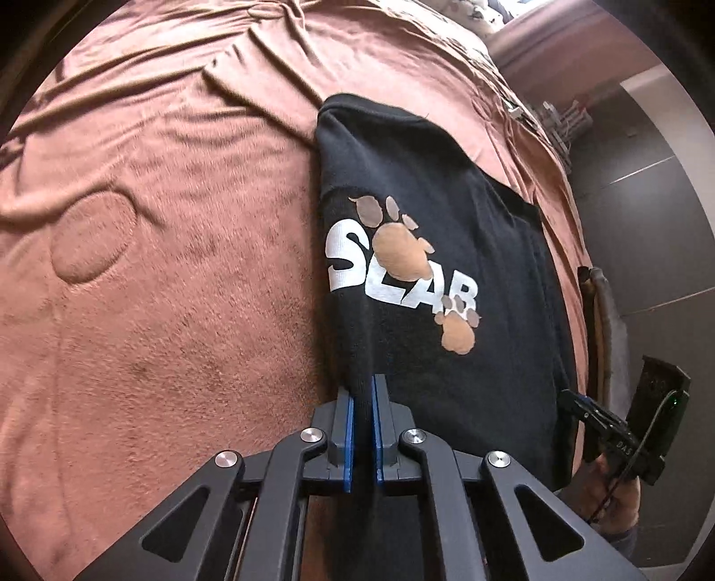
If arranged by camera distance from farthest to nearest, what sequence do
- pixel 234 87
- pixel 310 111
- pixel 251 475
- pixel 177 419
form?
1. pixel 310 111
2. pixel 234 87
3. pixel 177 419
4. pixel 251 475

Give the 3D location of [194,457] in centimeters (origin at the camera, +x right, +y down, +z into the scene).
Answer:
(-8.1, 7.3, 10.2)

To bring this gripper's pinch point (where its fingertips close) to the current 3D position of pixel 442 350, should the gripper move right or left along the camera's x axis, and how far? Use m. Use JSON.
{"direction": "right", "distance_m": 0.049}

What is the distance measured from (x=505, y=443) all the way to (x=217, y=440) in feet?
0.634

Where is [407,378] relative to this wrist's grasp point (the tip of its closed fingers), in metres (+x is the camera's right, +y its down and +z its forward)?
(0.026, 0.002, 0.010)

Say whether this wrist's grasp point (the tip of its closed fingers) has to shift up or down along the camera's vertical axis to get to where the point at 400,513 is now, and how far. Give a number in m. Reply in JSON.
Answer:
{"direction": "down", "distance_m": 0.077}

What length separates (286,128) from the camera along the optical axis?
0.559 feet

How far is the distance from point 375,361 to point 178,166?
0.538ft

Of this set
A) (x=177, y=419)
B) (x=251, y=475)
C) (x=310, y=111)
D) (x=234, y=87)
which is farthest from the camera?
(x=310, y=111)

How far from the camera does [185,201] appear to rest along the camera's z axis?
126mm

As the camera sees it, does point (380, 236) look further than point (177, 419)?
Yes

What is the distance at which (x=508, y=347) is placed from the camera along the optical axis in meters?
0.196

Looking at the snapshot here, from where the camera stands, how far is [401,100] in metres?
0.248

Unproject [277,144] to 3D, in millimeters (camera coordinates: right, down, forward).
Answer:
(-59, -117, 164)

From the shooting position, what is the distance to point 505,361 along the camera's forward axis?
0.190 meters

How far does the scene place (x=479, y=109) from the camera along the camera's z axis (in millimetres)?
345

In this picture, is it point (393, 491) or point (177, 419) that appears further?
point (177, 419)

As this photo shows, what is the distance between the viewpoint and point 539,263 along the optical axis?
266 mm

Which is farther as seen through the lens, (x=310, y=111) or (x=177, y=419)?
(x=310, y=111)

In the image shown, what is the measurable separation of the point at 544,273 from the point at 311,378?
11.02 inches

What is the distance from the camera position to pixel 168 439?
0.098 m

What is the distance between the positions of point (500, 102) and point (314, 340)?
0.565 m

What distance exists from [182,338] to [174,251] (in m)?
0.046

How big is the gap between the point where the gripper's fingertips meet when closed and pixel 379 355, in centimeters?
1.6

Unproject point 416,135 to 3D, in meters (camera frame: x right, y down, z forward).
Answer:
(0.049, -0.148, 0.198)

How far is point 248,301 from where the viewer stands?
0.136m

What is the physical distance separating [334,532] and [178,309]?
5.65 inches
